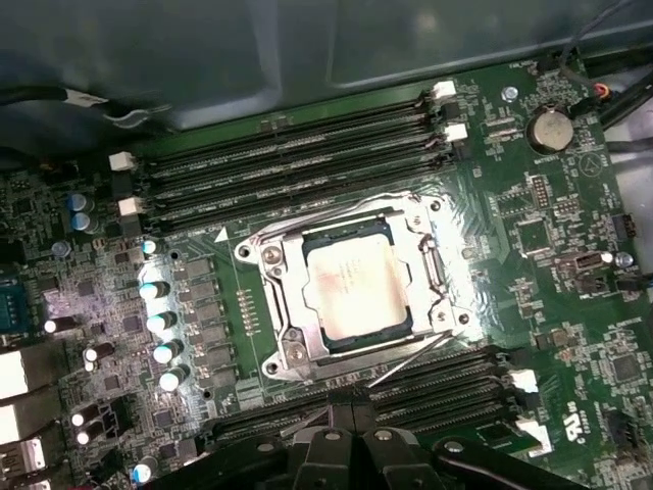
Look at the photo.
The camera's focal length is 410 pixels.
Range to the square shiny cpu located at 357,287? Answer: approx. 0.185 m
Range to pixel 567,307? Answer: approx. 0.199 m
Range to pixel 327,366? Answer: approx. 0.189 m
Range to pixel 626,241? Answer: approx. 0.202 m
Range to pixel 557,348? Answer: approx. 0.197 m
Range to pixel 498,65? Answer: approx. 0.204 m
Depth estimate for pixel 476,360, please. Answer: approx. 0.191 m
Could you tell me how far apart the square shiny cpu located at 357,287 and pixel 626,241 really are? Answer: approx. 0.140 m
